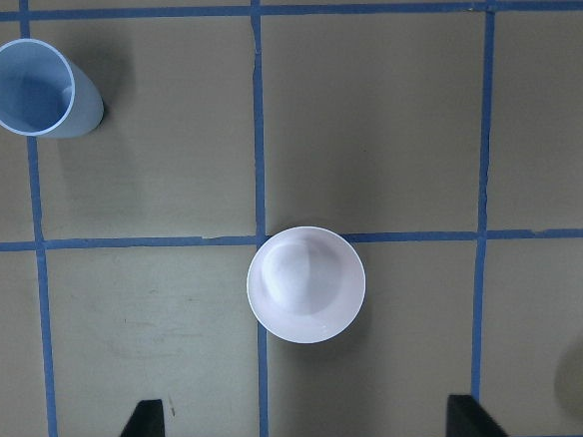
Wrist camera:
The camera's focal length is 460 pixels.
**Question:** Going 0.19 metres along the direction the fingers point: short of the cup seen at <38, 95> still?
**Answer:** Yes.

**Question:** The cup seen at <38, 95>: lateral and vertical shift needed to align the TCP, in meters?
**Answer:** left 0.242, up 0.168

